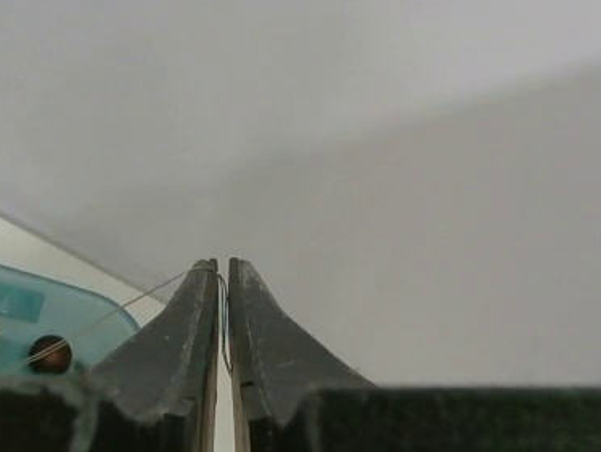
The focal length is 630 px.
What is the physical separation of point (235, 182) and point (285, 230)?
8.7 centimetres

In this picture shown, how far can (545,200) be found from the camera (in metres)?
0.704

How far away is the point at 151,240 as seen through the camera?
0.823 meters

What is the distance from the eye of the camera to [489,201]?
71.6 cm

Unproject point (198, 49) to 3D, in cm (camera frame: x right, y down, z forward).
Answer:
(-11.1, -19.2, 66.8)

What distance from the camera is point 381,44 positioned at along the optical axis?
2.090 feet

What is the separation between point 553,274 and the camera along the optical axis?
754 mm

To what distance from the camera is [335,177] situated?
2.389 feet

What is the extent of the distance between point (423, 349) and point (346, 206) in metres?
0.234

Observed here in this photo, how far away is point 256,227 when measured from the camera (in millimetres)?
784

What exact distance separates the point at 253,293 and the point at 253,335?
0.84 inches

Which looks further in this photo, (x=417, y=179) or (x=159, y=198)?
(x=159, y=198)

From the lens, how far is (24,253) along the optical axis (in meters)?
0.803

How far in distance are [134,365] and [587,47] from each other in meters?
0.632

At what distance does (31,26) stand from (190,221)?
0.986ft

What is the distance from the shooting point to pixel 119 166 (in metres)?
0.766

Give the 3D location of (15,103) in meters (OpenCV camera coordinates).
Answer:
(-0.354, -0.152, 0.741)

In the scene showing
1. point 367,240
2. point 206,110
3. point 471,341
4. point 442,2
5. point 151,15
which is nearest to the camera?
point 442,2

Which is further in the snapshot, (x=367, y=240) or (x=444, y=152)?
(x=367, y=240)

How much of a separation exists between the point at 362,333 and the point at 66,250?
41.9 cm

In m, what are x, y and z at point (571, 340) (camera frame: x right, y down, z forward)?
(0.323, 0.136, 0.801)

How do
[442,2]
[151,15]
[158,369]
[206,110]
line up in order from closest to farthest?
[158,369], [442,2], [151,15], [206,110]

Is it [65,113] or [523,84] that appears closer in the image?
[523,84]
